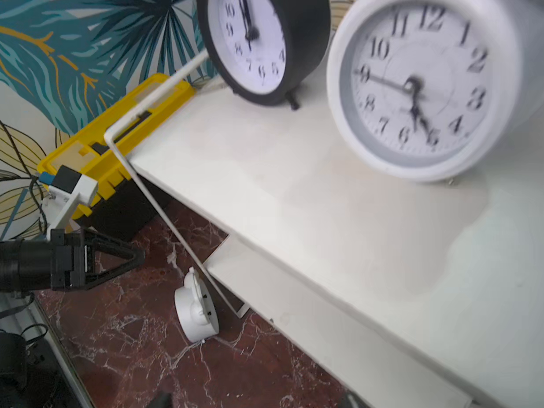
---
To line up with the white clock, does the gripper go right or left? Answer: right
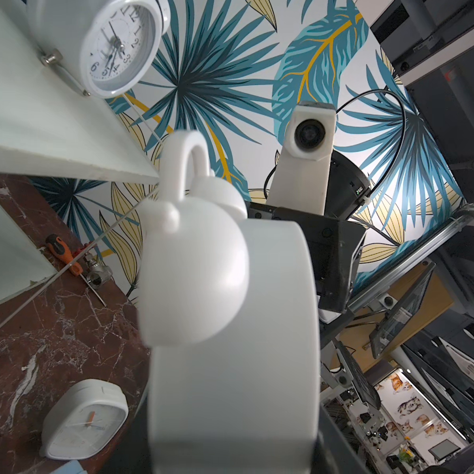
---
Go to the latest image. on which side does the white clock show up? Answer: left
